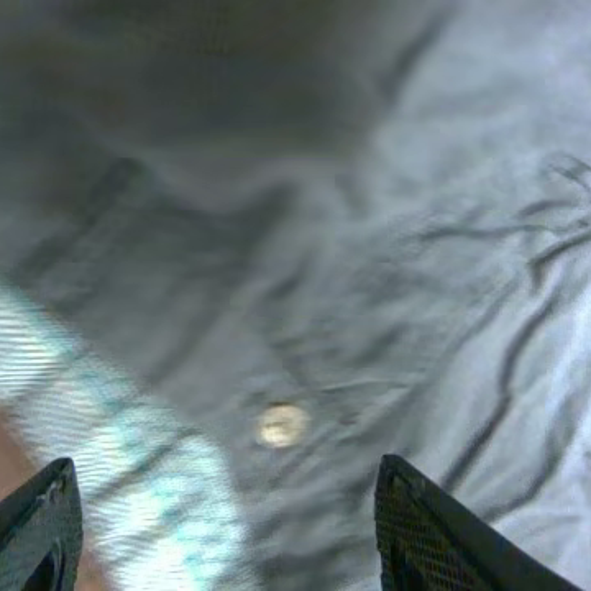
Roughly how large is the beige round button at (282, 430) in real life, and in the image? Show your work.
True size ≈ 1.6 cm
Endpoints: (282, 404), (282, 447)
Apparent size = 447 - 404 = 43 px
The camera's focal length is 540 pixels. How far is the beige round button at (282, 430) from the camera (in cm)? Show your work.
Depth = focal length * true size / apparent size = 540 * 1.6 / 43 = 20.1 cm
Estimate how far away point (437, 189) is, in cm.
22.2
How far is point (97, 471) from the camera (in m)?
0.164
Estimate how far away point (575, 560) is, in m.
0.309
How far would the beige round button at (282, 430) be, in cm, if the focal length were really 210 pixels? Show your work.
Depth = focal length * true size / apparent size = 210 * 1.6 / 43 = 7.8 cm
